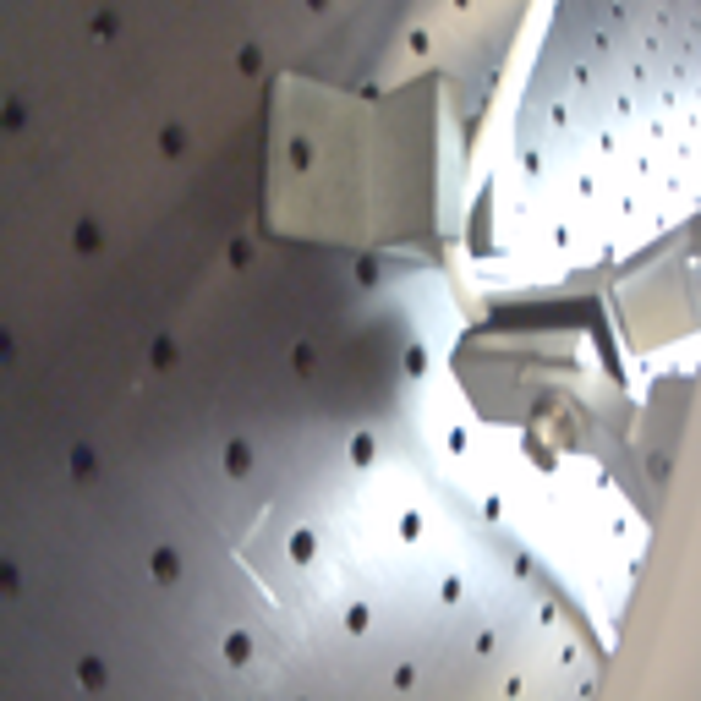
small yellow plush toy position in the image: not visible
bracket (x, y): 358,150
